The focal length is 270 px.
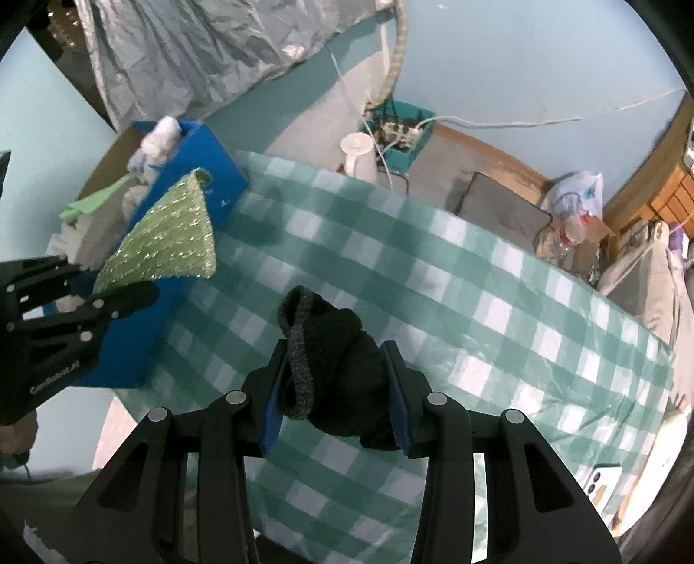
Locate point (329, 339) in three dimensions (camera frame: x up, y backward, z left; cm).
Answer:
(-2.1, -9.4, 0.2)

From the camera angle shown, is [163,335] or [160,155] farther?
[163,335]

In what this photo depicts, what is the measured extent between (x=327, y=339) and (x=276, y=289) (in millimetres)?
173

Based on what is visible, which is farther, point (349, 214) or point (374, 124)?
point (374, 124)

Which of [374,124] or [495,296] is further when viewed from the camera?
[374,124]

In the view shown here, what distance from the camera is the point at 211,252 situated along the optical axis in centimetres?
13.3

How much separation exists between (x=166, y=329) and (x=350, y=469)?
0.819ft

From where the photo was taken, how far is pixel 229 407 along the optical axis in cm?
6.9

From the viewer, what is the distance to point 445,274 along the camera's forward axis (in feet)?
0.761

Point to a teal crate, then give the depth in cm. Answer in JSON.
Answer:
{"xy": [399, 129], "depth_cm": 105.3}

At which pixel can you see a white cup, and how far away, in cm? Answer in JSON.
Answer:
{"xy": [357, 152], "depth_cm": 85.7}

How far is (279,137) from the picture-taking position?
719mm

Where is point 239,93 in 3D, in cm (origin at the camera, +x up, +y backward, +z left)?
(37.2, -40.8, 19.0)

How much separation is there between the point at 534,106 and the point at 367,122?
0.746 meters

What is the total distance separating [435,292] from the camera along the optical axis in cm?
22.9

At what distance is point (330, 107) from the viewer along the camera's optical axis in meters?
0.823

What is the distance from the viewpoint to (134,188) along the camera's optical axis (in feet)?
0.662

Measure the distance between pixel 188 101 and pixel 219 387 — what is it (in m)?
0.509

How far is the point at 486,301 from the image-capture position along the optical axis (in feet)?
0.712

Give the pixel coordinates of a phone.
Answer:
(603, 477)

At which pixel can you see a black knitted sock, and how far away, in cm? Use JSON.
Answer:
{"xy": [334, 347], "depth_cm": 9.3}
